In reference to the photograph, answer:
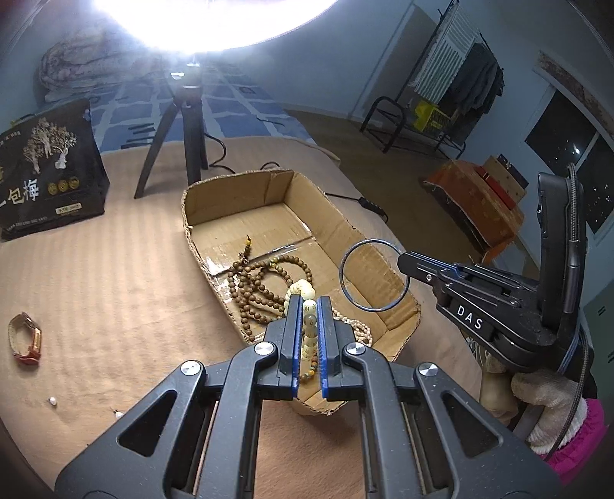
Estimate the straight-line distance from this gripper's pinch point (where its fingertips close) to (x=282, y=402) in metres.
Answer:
0.137

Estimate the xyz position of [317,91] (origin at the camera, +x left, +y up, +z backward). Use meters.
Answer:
(-0.078, 1.197, -1.608)

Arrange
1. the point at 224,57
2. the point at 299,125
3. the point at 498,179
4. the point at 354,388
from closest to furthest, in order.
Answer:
the point at 354,388
the point at 299,125
the point at 224,57
the point at 498,179

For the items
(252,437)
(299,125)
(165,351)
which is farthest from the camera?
(299,125)

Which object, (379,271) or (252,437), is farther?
(379,271)

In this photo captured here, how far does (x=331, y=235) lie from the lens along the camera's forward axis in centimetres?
31.7

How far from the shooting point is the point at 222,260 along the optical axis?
261 millimetres

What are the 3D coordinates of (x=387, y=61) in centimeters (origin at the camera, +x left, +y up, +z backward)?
(-69.3, 157.4, -152.7)

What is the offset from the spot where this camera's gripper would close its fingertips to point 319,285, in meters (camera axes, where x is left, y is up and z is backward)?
(-0.015, -0.019, -0.159)

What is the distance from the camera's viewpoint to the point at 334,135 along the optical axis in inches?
61.45

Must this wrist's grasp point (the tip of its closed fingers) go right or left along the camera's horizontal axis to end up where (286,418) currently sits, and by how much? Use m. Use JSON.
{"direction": "left", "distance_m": 0.020}

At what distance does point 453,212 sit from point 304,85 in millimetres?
1431

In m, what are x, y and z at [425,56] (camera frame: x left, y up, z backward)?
(-0.867, 1.375, -1.178)

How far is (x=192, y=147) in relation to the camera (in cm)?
23.8

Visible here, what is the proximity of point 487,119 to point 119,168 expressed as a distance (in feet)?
10.628

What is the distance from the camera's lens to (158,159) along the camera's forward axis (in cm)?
33.7

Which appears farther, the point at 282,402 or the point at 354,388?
the point at 282,402

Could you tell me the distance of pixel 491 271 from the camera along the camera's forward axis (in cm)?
15.6

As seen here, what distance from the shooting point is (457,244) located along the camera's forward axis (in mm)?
1212

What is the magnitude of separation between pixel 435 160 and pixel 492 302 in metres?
2.657

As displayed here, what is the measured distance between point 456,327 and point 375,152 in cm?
154.0

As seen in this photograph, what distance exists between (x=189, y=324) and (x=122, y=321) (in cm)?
7.7

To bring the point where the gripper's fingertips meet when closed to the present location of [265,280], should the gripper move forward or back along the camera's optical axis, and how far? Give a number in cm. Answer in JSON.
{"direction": "forward", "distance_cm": 13.8}

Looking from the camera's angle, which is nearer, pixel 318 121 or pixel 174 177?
pixel 174 177

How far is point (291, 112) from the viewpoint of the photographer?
161.1 centimetres

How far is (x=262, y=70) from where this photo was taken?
4.202 feet

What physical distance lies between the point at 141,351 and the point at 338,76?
2029 millimetres
